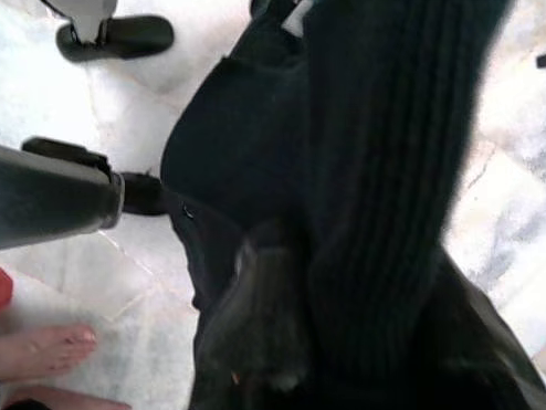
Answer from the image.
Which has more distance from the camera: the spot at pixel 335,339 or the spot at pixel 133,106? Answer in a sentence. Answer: Out of the spot at pixel 133,106 and the spot at pixel 335,339, the one further from the camera is the spot at pixel 133,106.
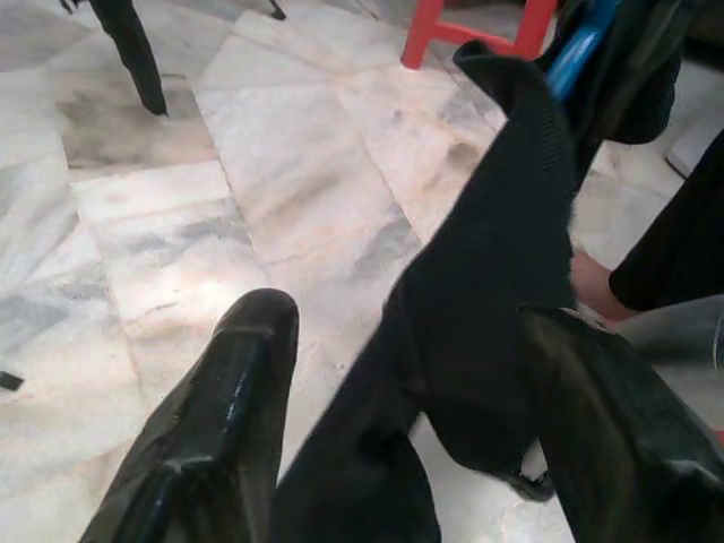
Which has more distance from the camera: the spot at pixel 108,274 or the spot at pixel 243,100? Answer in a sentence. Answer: Out of the spot at pixel 243,100 and the spot at pixel 108,274, the one further from the camera is the spot at pixel 243,100.
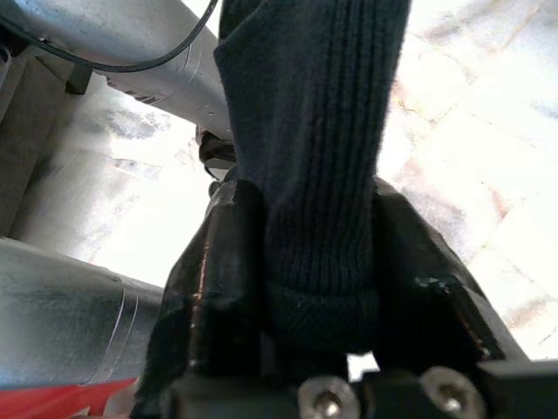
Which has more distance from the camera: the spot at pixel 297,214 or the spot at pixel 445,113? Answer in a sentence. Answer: Out of the spot at pixel 445,113 and the spot at pixel 297,214, the one further from the camera is the spot at pixel 445,113.
